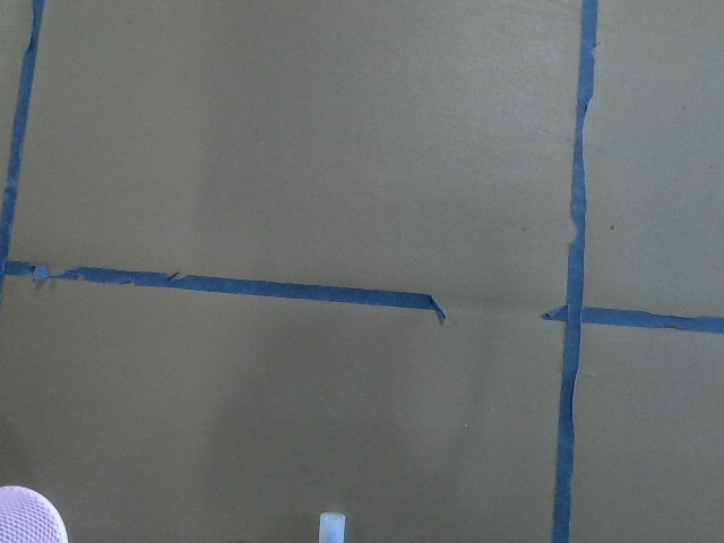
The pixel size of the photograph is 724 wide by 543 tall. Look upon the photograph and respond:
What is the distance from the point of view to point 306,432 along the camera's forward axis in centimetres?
34.2

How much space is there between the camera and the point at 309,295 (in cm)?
35.1

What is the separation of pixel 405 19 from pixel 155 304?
0.861ft

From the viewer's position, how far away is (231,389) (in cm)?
34.9

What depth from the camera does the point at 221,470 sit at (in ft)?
1.130

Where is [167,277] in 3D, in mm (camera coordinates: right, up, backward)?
(-135, -5, -361)

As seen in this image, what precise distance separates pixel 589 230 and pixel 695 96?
11.2 cm

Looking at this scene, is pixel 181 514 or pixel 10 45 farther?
pixel 10 45

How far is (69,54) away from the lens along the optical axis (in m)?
0.385

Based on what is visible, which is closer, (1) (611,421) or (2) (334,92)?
(1) (611,421)

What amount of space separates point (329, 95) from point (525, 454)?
0.886 ft

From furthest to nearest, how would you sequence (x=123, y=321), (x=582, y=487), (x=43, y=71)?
1. (x=43, y=71)
2. (x=123, y=321)
3. (x=582, y=487)

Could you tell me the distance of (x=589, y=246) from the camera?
1.106 ft

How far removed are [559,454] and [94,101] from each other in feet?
1.314

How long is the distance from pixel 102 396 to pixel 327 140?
23.3 cm

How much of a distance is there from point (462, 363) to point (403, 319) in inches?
1.85

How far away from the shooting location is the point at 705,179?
33.4cm

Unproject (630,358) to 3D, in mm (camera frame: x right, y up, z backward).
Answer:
(168, -55, -328)

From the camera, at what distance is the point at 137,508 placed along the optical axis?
1.138 feet

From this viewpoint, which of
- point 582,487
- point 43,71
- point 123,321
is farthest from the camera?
point 43,71

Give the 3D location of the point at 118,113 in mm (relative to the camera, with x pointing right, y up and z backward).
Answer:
(-177, 113, -377)

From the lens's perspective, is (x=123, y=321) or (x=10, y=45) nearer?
(x=123, y=321)

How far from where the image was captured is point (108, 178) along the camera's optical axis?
372mm
